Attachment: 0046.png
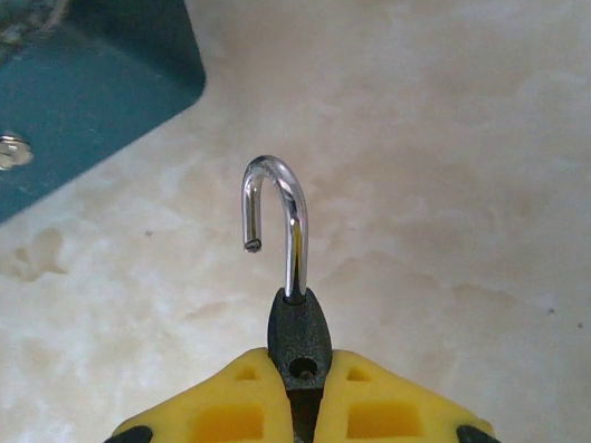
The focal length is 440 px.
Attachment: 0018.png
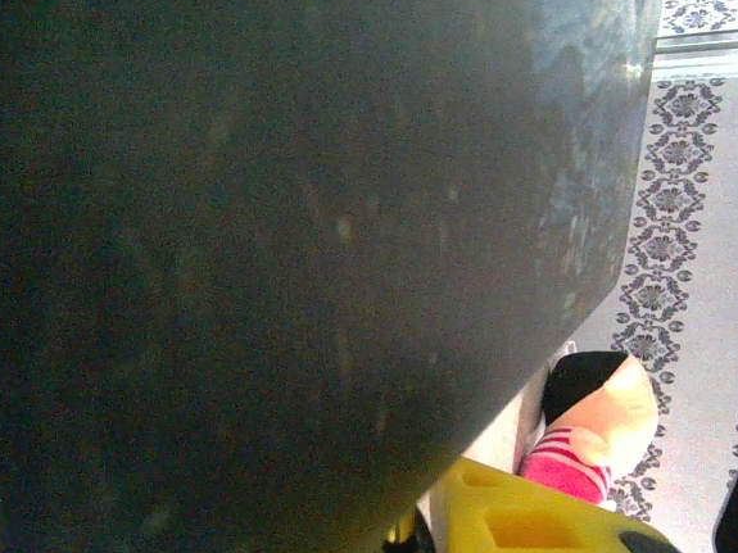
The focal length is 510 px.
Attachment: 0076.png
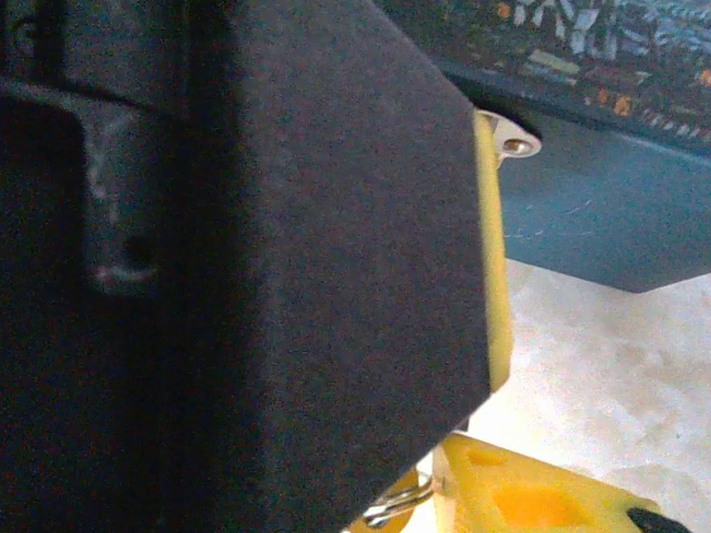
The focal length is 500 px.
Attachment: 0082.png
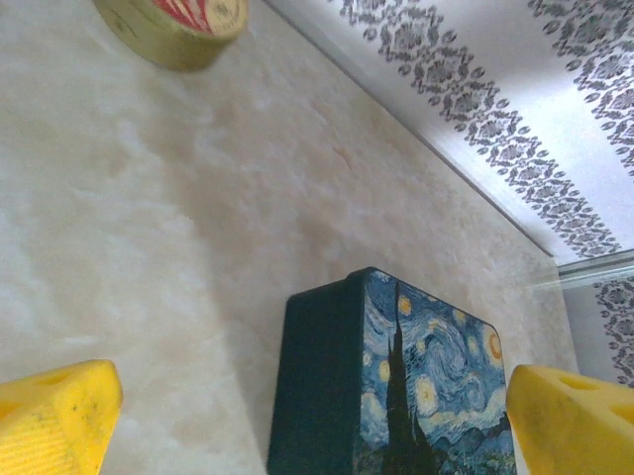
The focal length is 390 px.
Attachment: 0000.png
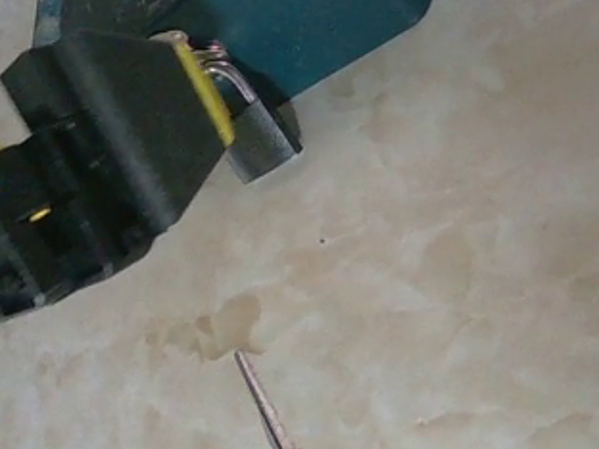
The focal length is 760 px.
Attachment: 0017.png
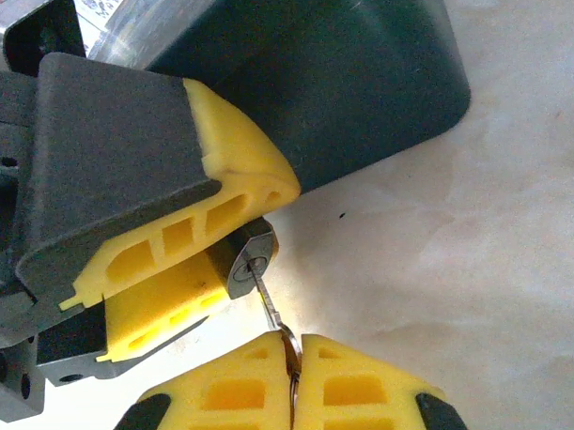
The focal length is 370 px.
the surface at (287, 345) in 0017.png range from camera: 8.4cm.
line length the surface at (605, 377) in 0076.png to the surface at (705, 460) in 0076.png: 3.8cm.
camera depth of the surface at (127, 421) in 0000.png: 34.6cm.
